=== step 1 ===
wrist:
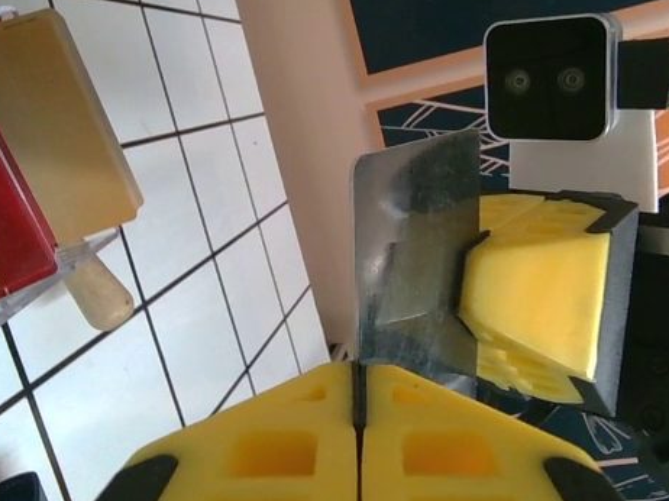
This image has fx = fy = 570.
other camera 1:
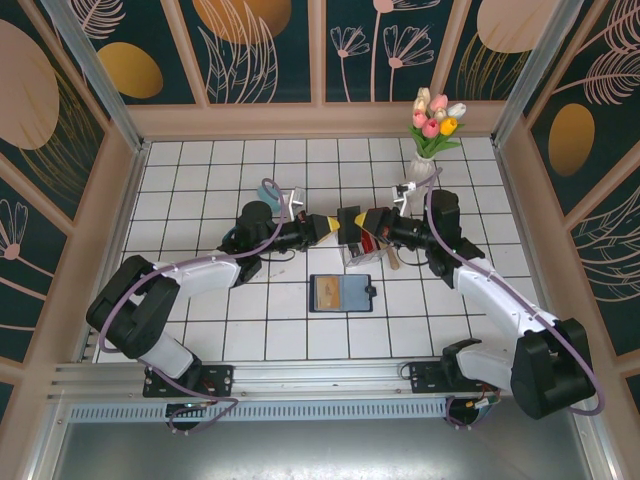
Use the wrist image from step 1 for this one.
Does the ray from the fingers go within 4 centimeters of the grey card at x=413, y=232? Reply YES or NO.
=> YES
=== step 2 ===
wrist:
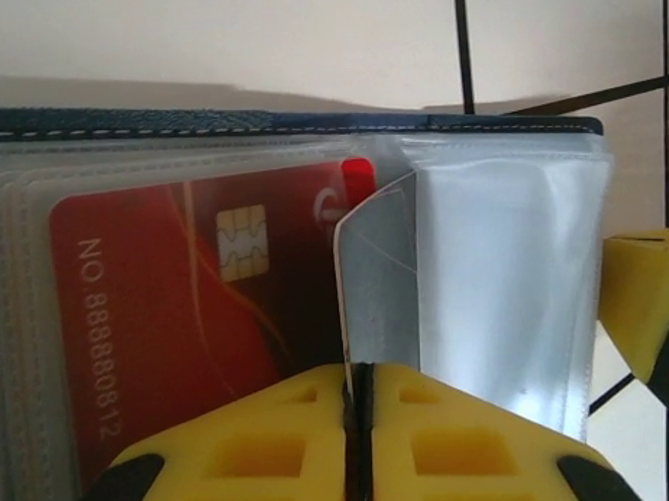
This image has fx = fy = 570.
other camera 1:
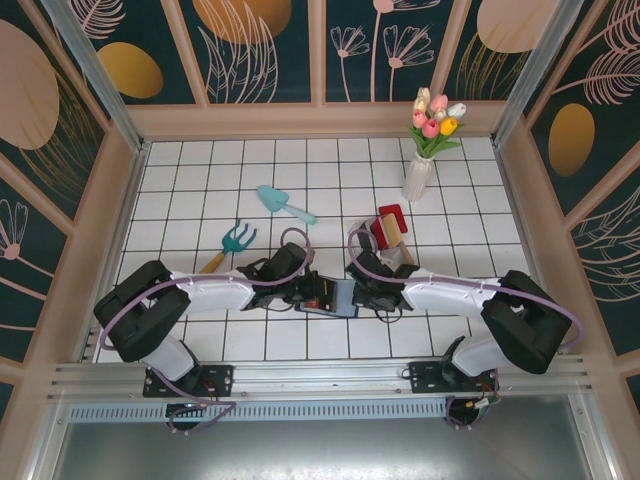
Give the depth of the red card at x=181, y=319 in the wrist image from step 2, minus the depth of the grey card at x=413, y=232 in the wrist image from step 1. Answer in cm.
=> -2.9 centimeters
